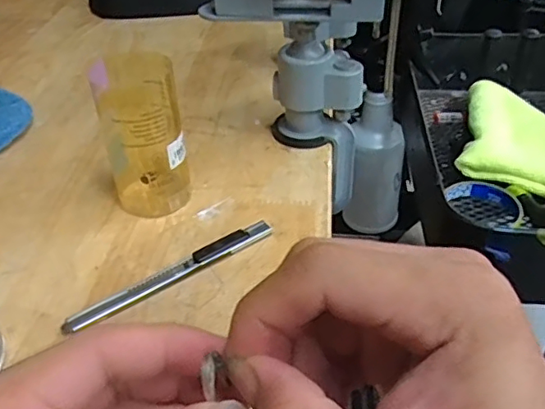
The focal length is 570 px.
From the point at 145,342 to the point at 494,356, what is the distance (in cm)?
10.3

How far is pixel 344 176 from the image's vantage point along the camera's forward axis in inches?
18.43

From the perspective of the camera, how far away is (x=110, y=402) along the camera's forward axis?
0.188 m

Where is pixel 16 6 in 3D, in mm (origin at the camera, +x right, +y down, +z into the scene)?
(-317, -245, 699)

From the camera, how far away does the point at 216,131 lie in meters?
0.465

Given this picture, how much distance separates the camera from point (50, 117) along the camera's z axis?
1.576 ft

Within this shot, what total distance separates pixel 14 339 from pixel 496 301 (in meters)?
0.254

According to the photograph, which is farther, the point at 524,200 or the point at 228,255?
the point at 524,200

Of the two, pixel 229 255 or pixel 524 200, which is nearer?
pixel 229 255

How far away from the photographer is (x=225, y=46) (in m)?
0.592

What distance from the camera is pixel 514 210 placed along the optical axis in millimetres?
597

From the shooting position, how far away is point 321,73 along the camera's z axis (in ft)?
1.337

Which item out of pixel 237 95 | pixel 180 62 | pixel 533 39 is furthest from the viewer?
pixel 533 39

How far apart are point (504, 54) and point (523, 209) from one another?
0.987ft

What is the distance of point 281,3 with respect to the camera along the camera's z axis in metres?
0.384

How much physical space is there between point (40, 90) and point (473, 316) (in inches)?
18.74

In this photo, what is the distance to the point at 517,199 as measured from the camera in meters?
0.597

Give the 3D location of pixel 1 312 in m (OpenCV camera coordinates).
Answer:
(-0.153, 0.061, 0.319)

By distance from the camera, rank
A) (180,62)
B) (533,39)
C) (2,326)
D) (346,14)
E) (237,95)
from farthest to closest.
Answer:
1. (533,39)
2. (180,62)
3. (237,95)
4. (346,14)
5. (2,326)

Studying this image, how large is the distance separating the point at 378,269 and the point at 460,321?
0.026 m

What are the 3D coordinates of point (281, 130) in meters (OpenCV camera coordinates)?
(0.007, -0.058, 0.449)

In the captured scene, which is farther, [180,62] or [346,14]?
[180,62]

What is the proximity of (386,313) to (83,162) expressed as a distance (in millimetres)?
331
